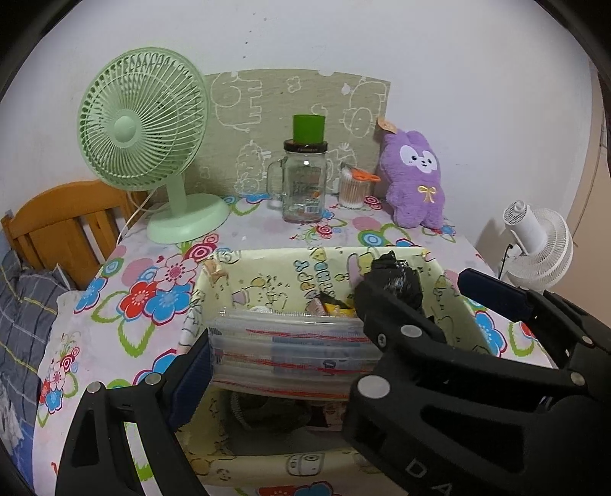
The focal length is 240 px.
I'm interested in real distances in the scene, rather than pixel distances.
Euclidean distance the point at <313, 346> to the point at <388, 303> = 4 cm
farther object (the point at <280, 351> | the point at <474, 121>) = the point at <474, 121>
the point at <109, 230> depth estimate = 47 cm
larger camera distance the point at <159, 108> or the point at <388, 303> = the point at <159, 108>
far object the point at <399, 215> vs the point at <313, 346> = the point at <399, 215>
Euclidean distance the point at <280, 351> to the point at <159, 108> = 29 cm
point-to-point distance the point at <399, 215>–the point at <109, 230> = 72 cm
